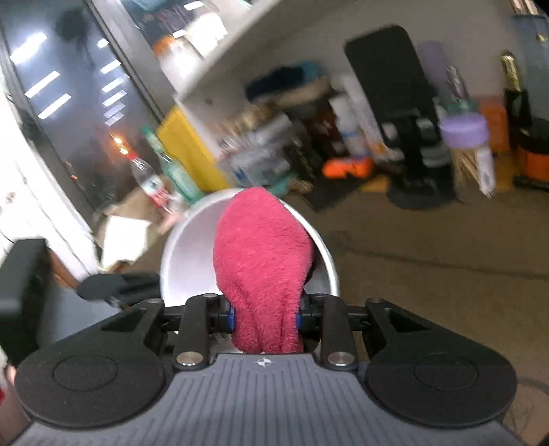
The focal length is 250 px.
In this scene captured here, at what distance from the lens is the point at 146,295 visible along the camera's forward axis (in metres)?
0.188

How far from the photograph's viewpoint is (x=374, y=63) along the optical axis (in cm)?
17.7

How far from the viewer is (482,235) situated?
5.76 inches

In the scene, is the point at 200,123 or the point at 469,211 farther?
the point at 200,123

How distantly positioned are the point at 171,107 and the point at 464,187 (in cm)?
110.4

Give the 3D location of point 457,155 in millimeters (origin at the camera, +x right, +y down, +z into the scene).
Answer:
(159, -57, 163)

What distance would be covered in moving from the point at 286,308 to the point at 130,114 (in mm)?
1130

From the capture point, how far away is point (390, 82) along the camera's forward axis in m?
0.180

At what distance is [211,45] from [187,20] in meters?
1.015

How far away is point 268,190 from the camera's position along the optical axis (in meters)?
0.393

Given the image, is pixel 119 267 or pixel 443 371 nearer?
pixel 443 371

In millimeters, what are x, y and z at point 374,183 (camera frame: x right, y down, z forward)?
(131, -49, 288)

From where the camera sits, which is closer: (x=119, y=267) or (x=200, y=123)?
(x=200, y=123)

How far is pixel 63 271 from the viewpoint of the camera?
67.8 cm

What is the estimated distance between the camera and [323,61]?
35.0 cm

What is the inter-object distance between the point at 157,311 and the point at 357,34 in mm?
394

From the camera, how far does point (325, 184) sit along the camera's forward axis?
329 mm

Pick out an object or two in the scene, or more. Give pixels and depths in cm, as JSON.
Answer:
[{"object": "purple-lidded jar", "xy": [463, 130], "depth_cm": 14.2}, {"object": "bowl", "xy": [185, 254], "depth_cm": 18.0}, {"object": "bunched red cloth", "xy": [263, 254], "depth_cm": 10.6}]
